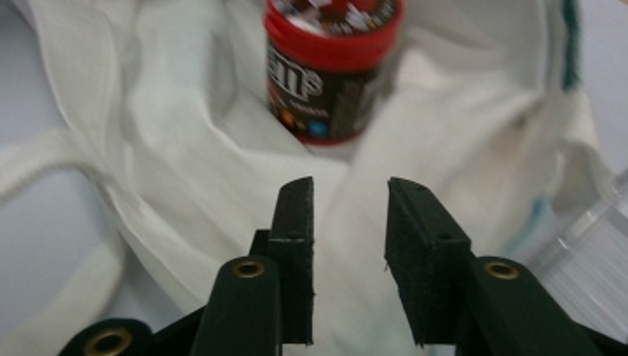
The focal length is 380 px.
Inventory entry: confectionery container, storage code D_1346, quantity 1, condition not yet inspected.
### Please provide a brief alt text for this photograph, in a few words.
Gripper facing a candy container on cloth

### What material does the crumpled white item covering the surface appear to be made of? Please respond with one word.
Fabric

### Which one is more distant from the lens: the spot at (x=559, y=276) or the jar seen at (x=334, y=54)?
The spot at (x=559, y=276).

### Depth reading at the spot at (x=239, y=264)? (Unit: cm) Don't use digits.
Seven centimetres.

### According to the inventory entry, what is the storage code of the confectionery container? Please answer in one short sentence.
The storage code of the confectionery container is D_1346.

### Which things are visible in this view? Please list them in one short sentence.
The view shows a black two-fingered gripper, a red-lidded M&M's container, a white cloth and part of a clear plastic item.

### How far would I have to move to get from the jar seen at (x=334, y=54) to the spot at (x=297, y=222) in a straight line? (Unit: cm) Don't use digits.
Ten centimetres.

